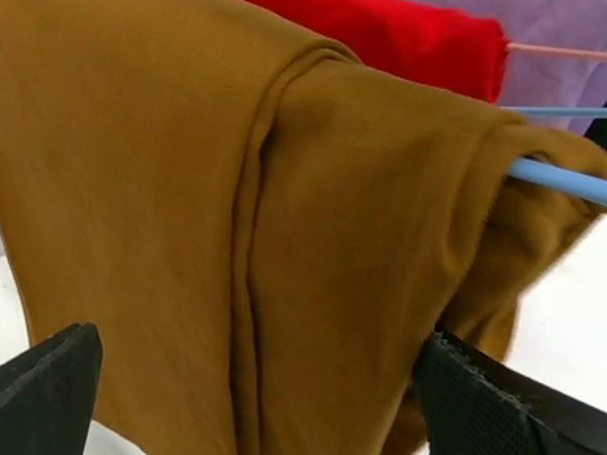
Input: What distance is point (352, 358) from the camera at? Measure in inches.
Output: 6.0 in
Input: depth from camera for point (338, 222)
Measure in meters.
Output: 0.143 m
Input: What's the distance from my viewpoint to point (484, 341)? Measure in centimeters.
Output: 14.3 cm
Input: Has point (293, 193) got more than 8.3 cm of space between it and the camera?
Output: yes
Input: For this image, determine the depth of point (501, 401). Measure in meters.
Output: 0.095 m
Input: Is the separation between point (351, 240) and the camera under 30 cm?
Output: yes
